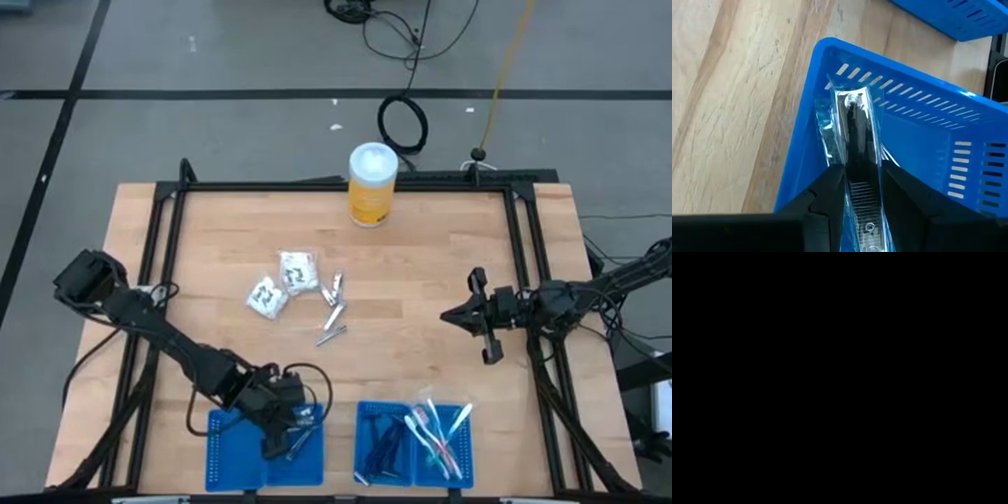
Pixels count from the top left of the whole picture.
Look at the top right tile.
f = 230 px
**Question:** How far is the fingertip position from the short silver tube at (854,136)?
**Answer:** Approximately 0.7 inches.

